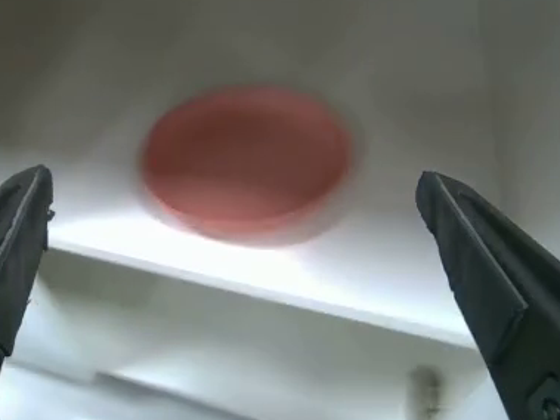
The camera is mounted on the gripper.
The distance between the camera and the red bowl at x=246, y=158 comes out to 40.4 cm.
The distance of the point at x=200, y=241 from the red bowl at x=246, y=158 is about 7.9 cm.
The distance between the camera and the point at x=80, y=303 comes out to 64.2 cm.
